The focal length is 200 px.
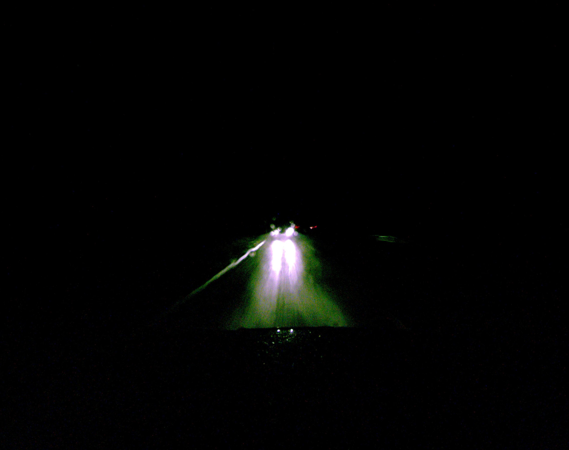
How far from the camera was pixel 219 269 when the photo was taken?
714 cm

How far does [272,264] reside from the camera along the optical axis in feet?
28.5

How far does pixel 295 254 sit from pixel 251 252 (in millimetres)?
2720

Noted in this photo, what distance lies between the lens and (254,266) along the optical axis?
8.43 metres

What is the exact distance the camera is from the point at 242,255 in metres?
10.3

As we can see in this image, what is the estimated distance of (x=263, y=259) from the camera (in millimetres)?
9921

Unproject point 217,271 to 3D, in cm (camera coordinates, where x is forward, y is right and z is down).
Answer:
(678, -231, 148)

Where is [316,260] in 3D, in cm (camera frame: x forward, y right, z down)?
(931, 143, 154)

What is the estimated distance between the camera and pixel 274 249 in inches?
556

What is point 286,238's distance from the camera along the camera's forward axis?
24.6 m

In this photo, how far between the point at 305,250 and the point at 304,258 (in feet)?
10.3

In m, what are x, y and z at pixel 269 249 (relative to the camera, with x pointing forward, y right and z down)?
(13.91, -1.13, 1.56)

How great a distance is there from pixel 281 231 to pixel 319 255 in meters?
13.8

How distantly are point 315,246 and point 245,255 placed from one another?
20.9ft

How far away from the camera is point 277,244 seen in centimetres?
1773

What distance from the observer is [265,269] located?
7748mm
